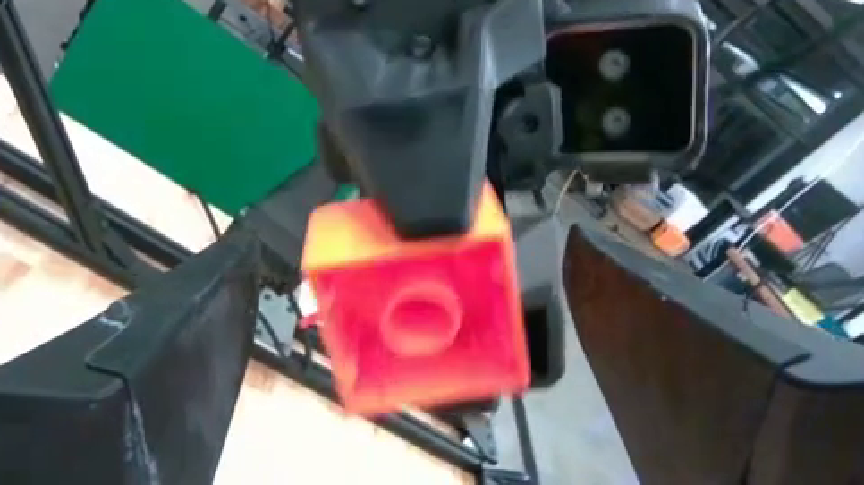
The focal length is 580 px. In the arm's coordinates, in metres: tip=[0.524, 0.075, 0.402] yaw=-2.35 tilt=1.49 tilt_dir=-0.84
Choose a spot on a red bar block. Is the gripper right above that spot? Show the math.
Red bar block: at (419, 297)
Going straight down, the gripper lands at: (426, 258)
Gap right in the image ≈ -0.005 m
Gap up in the image ≈ -0.016 m
Image right, in the arm's axes = (cos(yaw), sin(yaw)) = (cos(-2.35), sin(-2.35)) = (-0.703, -0.711)
Image up, in the arm's axes = (-sin(yaw), cos(yaw)) = (0.711, -0.703)
Move = gap right · image right + gap up · image up = -0.005 · (-0.703, -0.711) + (-0.016) · (0.711, -0.703) = (-0.008, 0.015) m
Goal = tip + move = (0.524, 0.075) + (-0.008, 0.015) = (0.516, 0.090) m
Length of the move = √((-0.008)² + 0.015²) = 0.017 m
Lined up (within 0.02 m)? 0.017 < 0.02, so yes
